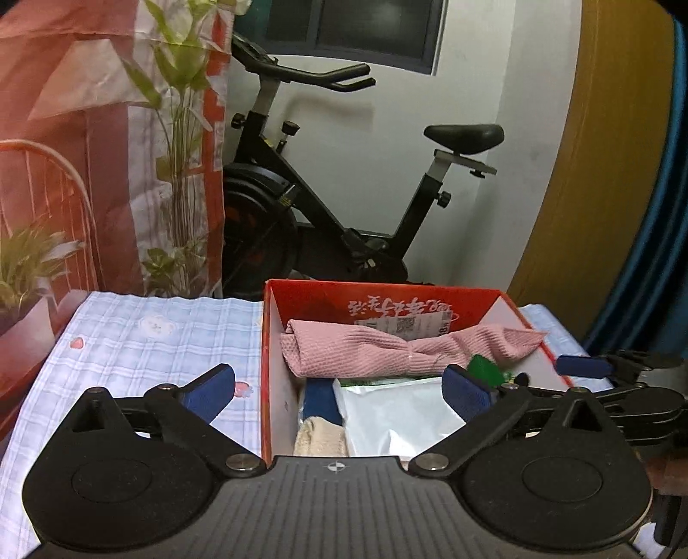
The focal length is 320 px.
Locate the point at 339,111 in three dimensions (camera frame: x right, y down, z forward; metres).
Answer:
(0.008, -0.677, 1.079)

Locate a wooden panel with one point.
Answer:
(602, 172)

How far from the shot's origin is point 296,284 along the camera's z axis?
0.338 m

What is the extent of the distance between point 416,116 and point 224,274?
0.940 meters

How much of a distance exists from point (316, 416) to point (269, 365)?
0.061 metres

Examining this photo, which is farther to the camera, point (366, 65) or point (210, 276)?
point (210, 276)

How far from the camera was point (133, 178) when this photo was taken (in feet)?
1.678

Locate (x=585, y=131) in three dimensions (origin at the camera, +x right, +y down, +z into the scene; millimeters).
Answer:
(539, -346, 475)

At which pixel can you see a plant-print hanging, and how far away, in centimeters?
(108, 151), 41.3 centimeters

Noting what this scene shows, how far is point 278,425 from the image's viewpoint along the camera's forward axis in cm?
21.9

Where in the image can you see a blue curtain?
(662, 215)

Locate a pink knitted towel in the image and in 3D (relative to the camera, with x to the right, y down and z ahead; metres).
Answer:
(366, 353), at (0.030, 0.066, 0.331)

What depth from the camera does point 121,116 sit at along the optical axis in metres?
0.411

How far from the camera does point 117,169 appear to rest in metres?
0.454

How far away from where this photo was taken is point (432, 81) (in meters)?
0.971

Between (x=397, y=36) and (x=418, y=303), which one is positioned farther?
(x=397, y=36)

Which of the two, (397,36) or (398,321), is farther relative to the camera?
(397,36)

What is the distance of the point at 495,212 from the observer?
3.311 feet

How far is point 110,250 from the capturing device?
0.499m

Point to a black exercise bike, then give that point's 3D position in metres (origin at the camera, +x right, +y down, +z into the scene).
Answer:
(311, 198), at (-0.085, -0.297, 1.001)

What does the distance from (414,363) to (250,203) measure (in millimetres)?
840

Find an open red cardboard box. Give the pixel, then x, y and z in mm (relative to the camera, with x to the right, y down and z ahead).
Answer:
(267, 327), at (-63, 33, 283)

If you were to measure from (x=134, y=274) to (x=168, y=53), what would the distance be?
482mm
